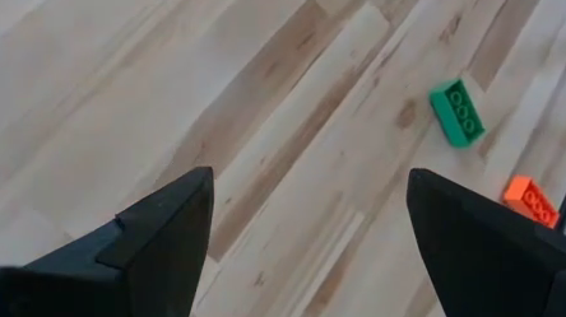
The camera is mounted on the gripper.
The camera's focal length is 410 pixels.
| distance from fingertips to the green block | 35.0 cm |
